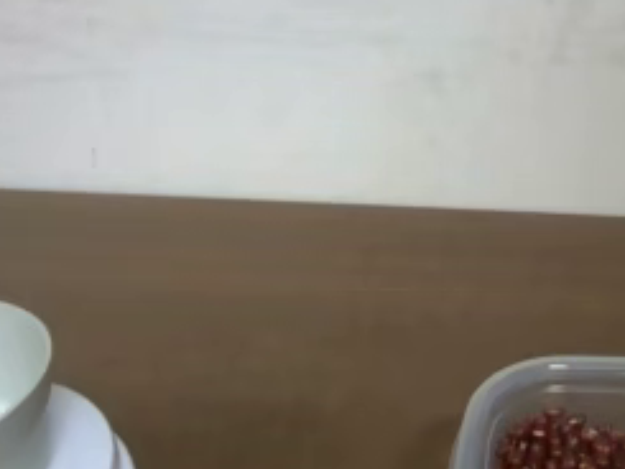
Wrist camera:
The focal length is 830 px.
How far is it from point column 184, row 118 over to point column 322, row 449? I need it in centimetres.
That's roughly 34.0 cm.
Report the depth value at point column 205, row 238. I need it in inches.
It's roughly 23.8 in from the lens.
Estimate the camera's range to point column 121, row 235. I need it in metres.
Somewhere near 0.619 m.
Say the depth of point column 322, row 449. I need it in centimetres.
38.4 cm.
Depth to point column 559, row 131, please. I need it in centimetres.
Maybe 57.8 cm.
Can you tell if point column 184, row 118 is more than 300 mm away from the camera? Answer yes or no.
Yes
